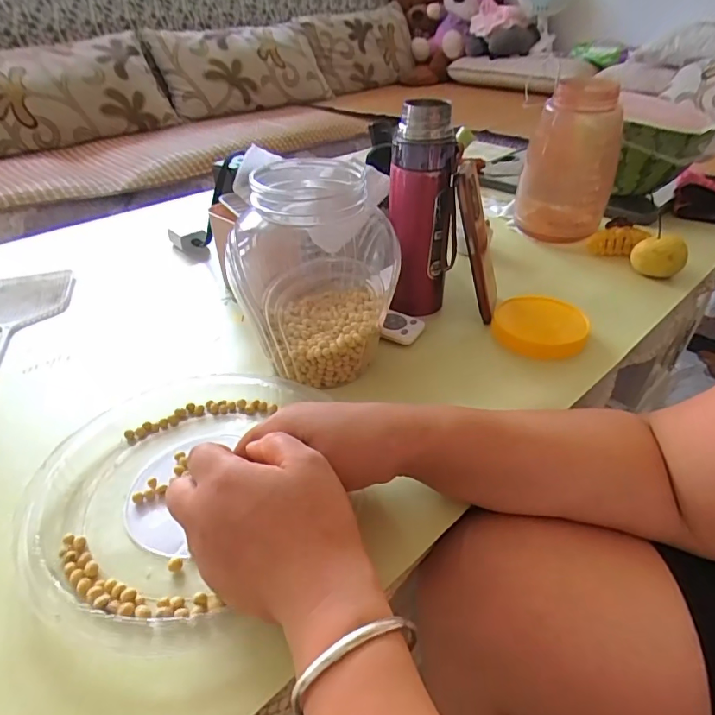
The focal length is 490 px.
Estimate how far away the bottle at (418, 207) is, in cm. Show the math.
Endpoints: (424, 99), (421, 317)
True size ≈ 23.7 cm
Size in the image = sqrt((424 - 421)^2 + (317 - 99)^2) = 218 px
Distance = focal length * true size / size in the image = 490 * 23.7 / 218 = 53.3 cm
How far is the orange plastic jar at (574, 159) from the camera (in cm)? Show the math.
Endpoints: (594, 78), (550, 242)
True size ≈ 24.8 cm
Size in the image = sqrt((594 - 550)^2 + (242 - 78)^2) = 170 px
Distance = focal length * true size / size in the image = 490 * 24.8 / 170 = 71.5 cm
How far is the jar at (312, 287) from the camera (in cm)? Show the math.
Endpoints: (315, 158), (315, 388)
True size ≈ 22.0 cm
Size in the image = 388 - 158 = 230 px
Distance = focal length * true size / size in the image = 490 * 22.0 / 230 = 46.9 cm
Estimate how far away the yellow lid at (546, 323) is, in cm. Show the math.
Endpoints: (492, 317), (589, 336)
True size ≈ 10.6 cm
Size in the image = sqrt((589 - 492)^2 + (336 - 317)^2) = 99 px
Distance = focal length * true size / size in the image = 490 * 10.6 / 99 = 52.5 cm
